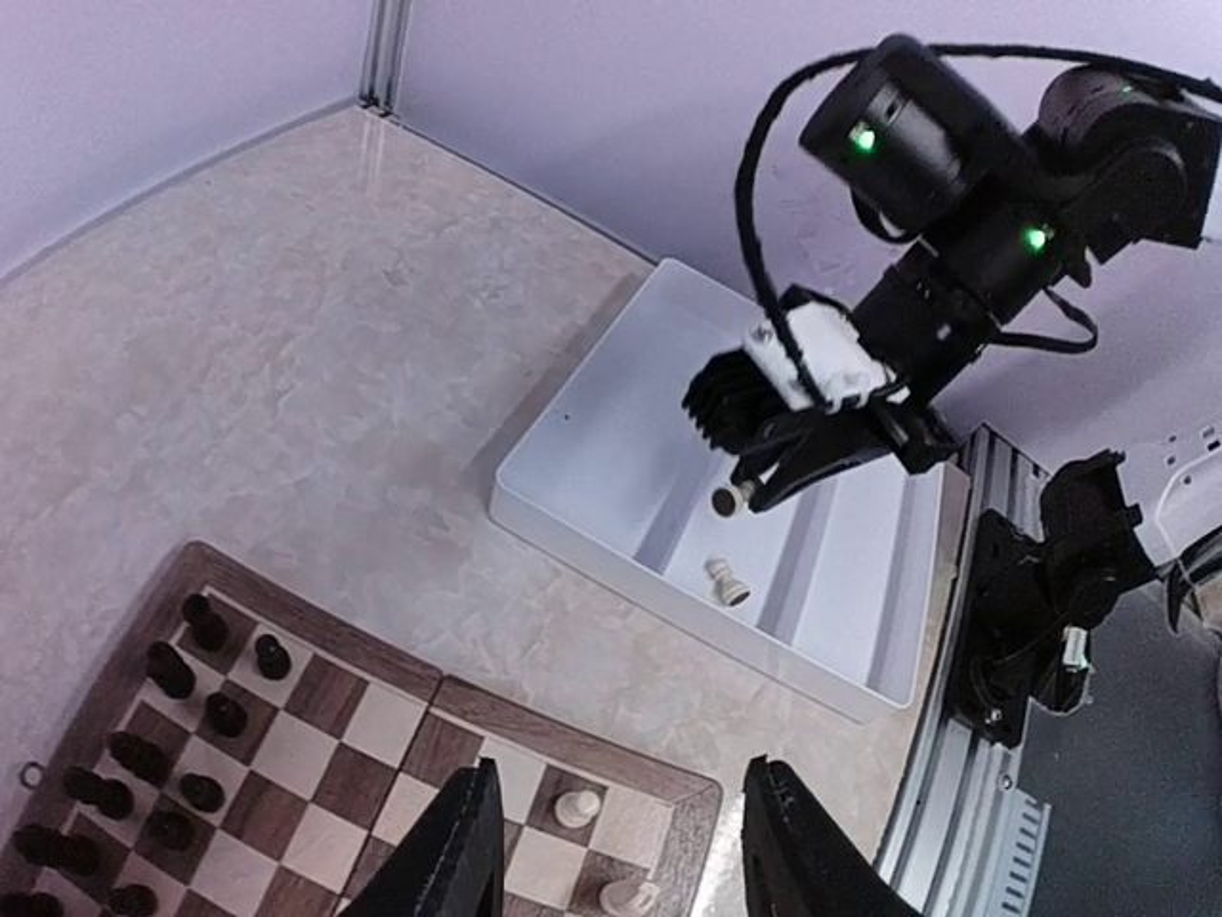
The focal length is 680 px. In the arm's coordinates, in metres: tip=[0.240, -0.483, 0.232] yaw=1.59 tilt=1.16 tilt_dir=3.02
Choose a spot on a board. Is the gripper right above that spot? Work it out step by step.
Board: at (350, 746)
Going straight down, the gripper lands at: (467, 872)
Offset right in the picture: about -0.056 m
Offset up in the picture: about 0.047 m
Picture right, in the arm's axes = (cos(yaw), sin(yaw)) = (cos(1.59), sin(1.59)) = (-0.019, 1.000)
Picture up, in the arm's axes = (-sin(yaw), cos(yaw)) = (-1.000, -0.019)
Move = offset right * picture right + offset up * picture up = -0.056 * (-0.019, 1.000) + 0.047 * (-1.000, -0.019) = (-0.046, -0.057) m
New position = tip + move = (0.240, -0.483) + (-0.046, -0.057) = (0.194, -0.540) m
Length of the move = sqrt((-0.046)^2 + (-0.057)^2) = 0.073 m
Lined up (within 0.02 m)? 0.073 >= 0.02, so no
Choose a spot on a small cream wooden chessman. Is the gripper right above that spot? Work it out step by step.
Small cream wooden chessman: at (579, 807)
Going straight down, the gripper lands at: (467, 872)
Offset right in the picture: about 0.042 m
Offset up in the picture: about 0.029 m
Picture right, in the arm's axes = (cos(yaw), sin(yaw)) = (cos(1.59), sin(1.59)) = (-0.019, 1.000)
Picture up, in the arm's axes = (-sin(yaw), cos(yaw)) = (-1.000, -0.019)
Move = offset right * picture right + offset up * picture up = 0.042 * (-0.019, 1.000) + 0.029 * (-1.000, -0.019) = (-0.030, 0.041) m
New position = tip + move = (0.240, -0.483) + (-0.030, 0.041) = (0.210, -0.442) m
Length of the move = sqrt((-0.030)^2 + 0.041^2) = 0.051 m
Lined up (within 0.02 m)? 0.051 >= 0.02, so no
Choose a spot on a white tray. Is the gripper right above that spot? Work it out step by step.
White tray: at (604, 486)
Going straight down, the gripper lands at: (467, 872)
Offset right in the picture: about 0.063 m
Offset up in the picture: about 0.225 m
Picture right, in the arm's axes = (cos(yaw), sin(yaw)) = (cos(1.59), sin(1.59)) = (-0.019, 1.000)
Picture up, in the arm's axes = (-sin(yaw), cos(yaw)) = (-1.000, -0.019)
Move = offset right * picture right + offset up * picture up = 0.063 * (-0.019, 1.000) + 0.225 * (-1.000, -0.019) = (-0.226, 0.059) m
New position = tip + move = (0.240, -0.483) + (-0.226, 0.059) = (0.014, -0.424) m
Length of the move = sqrt((-0.226)^2 + 0.059^2) = 0.234 m
Lined up (within 0.02 m)? 0.234 >= 0.02, so no
